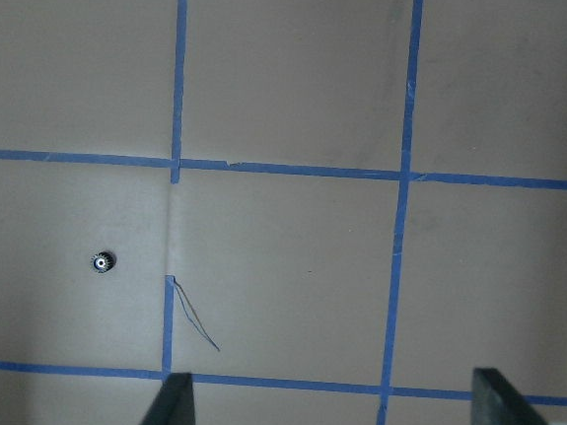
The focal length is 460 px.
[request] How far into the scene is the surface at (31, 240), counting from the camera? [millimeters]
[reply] 514
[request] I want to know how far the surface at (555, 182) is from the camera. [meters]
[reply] 0.482
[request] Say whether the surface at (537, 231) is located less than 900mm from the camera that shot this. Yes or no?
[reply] Yes
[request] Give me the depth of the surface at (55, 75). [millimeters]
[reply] 496
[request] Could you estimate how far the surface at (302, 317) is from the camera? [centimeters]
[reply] 50.8
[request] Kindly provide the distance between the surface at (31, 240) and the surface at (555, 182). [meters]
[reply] 0.574
